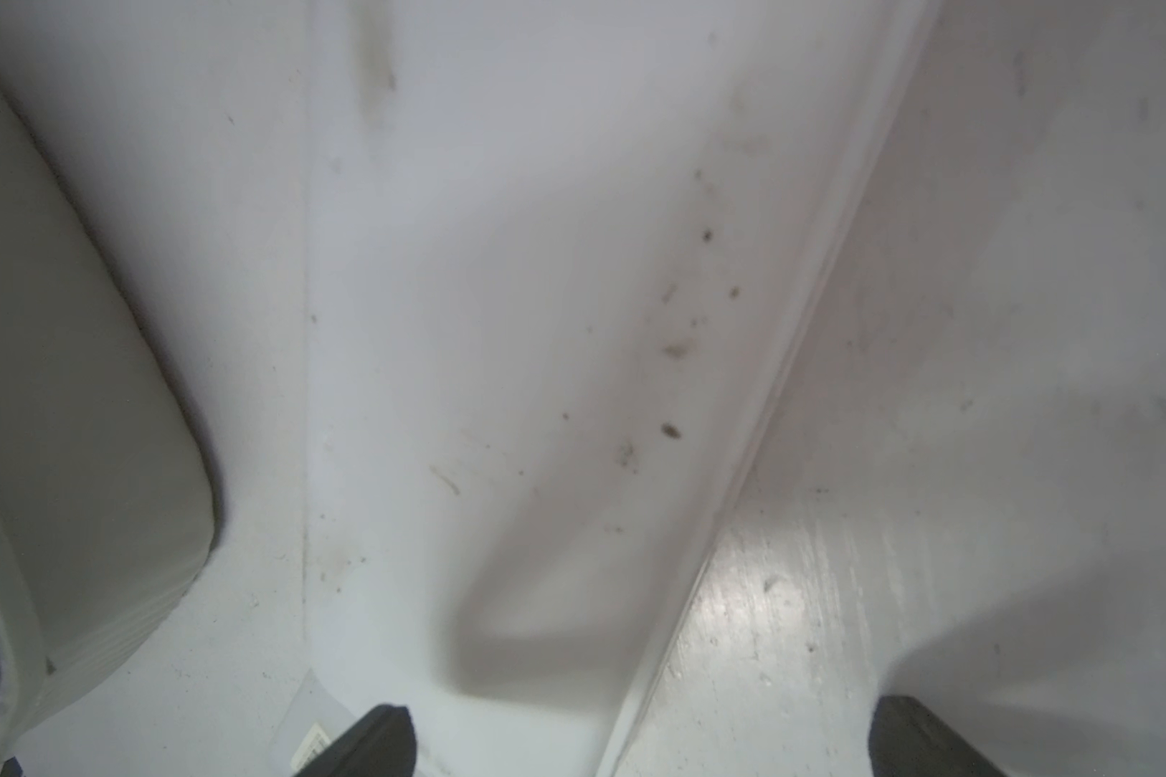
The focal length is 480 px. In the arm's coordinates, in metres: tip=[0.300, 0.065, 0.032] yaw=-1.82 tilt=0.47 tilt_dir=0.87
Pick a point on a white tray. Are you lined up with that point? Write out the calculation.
White tray: pixel (591, 168)
Spot straight below the gripper: (647, 659)
Offset right in the picture ≈ -0.006 m
Offset up in the picture ≈ 0.091 m
Picture right, in the arm's axes = (cos(yaw), sin(yaw)) = (cos(-1.82), sin(-1.82)) = (-0.247, -0.969)
Picture up, in the arm's axes = (-sin(yaw), cos(yaw)) = (0.969, -0.247)
Move = offset right · picture right + offset up · picture up = -0.006 · (-0.247, -0.969) + 0.091 · (0.969, -0.247) = (0.090, -0.017) m
New position = tip + move = (0.300, 0.065) + (0.090, -0.017) = (0.390, 0.048) m
Distance to move = √(0.090² + (-0.017)²) = 0.092 m
Lined up (within 0.02 m)? 0.092 ≥ 0.02, so no
